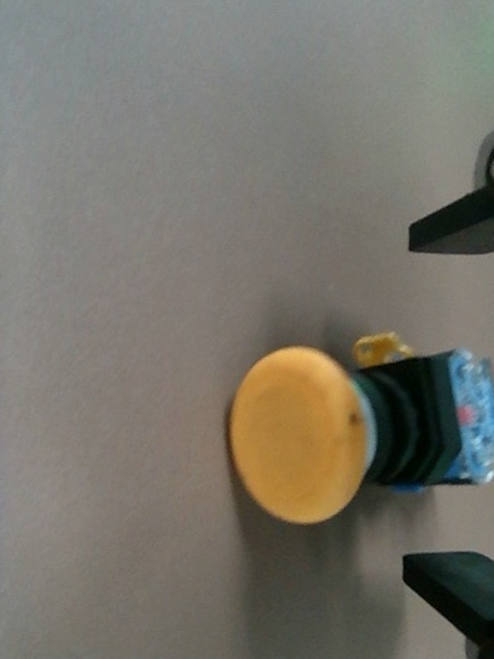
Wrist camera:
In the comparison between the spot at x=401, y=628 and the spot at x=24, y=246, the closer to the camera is the spot at x=24, y=246.
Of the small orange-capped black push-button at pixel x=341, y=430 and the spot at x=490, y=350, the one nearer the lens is the small orange-capped black push-button at pixel x=341, y=430.
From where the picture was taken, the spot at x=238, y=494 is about 5.4in away.
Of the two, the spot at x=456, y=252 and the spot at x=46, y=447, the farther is the spot at x=456, y=252.
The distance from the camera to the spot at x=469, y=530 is 7.6in.
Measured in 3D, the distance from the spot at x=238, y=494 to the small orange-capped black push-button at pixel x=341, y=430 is 1.3in.
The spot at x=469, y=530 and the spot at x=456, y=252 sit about 3.9in from each other.
